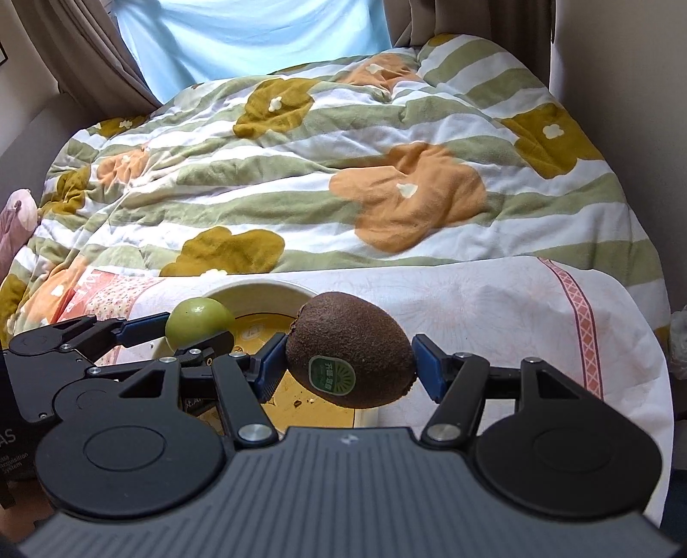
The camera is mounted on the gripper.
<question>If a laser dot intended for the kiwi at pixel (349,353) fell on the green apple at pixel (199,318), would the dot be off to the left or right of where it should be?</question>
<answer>left</answer>
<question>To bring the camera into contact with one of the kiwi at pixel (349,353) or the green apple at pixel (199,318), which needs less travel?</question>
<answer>the kiwi</answer>
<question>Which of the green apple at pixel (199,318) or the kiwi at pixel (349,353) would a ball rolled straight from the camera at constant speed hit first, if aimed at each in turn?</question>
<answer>the kiwi</answer>
